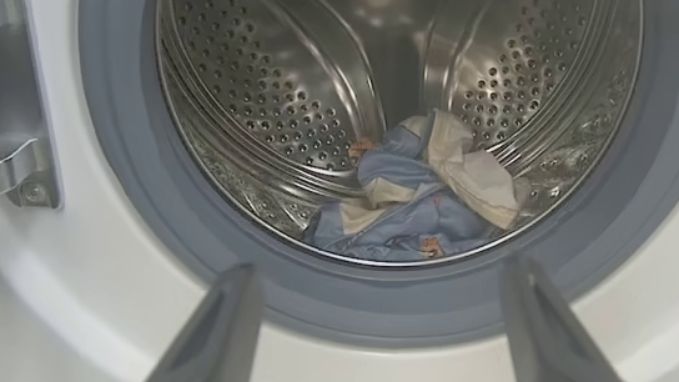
i need the depth for point (492, 184)

~48.8 centimetres

What's the z-distance of point (29, 50) from the camera?

~29.9 centimetres

the depth at point (338, 347)?

~38.8 centimetres

What's farther from the viewpoint: point (326, 266) or point (542, 44)?

Point (542, 44)

Could you check if point (8, 197) is closer to the camera than 20 centimetres? Write 1 for yes and 0 for no.

0

Please report the distance between the lens and point (552, 305).

~8.6 centimetres

